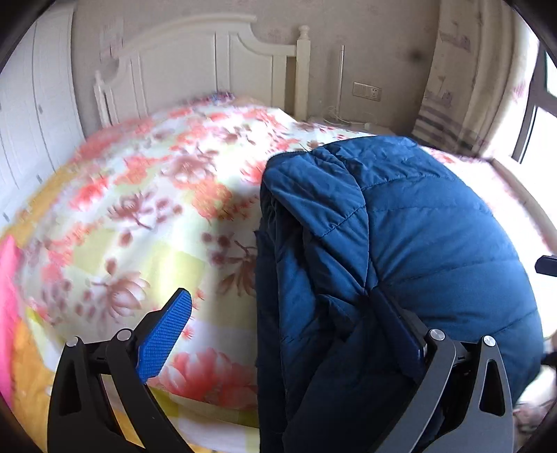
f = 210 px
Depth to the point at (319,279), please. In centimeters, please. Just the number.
11.9
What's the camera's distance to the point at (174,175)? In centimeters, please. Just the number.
23.9
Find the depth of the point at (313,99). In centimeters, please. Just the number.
102.5
